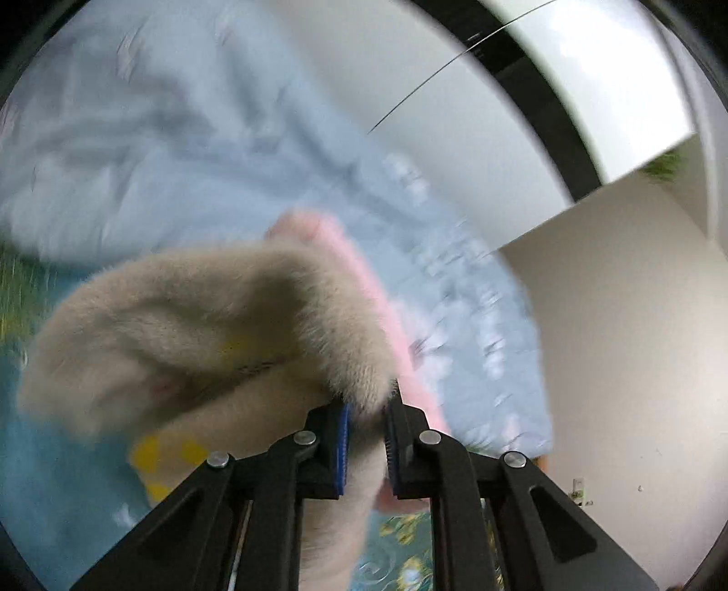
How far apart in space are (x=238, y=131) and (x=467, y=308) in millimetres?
598

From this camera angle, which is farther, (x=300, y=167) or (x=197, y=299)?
(x=300, y=167)

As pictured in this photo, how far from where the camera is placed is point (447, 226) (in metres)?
0.791

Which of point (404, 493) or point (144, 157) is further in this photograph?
point (144, 157)

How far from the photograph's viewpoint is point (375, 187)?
0.585 meters

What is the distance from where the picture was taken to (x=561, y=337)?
5.445ft

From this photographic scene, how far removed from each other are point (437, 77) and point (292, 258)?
106.4cm

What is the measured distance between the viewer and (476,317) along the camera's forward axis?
0.646 metres

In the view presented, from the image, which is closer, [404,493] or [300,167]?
[404,493]

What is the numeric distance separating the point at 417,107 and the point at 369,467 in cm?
111.8

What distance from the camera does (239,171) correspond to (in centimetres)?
34.5

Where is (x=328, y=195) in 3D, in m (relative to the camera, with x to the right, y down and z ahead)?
(-0.057, -0.208, 0.465)

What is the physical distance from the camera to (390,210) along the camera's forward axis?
0.586m

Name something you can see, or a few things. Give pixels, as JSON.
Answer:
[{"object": "folded pink fleece garment", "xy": [364, 291]}, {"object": "white wall", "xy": [628, 364]}, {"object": "folded beige fuzzy sweater", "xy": [191, 328]}]

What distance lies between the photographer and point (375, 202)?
0.559 m

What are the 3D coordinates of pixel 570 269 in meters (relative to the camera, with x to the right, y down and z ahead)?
(1.631, -0.333, 1.716)

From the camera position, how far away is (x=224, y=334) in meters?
0.126
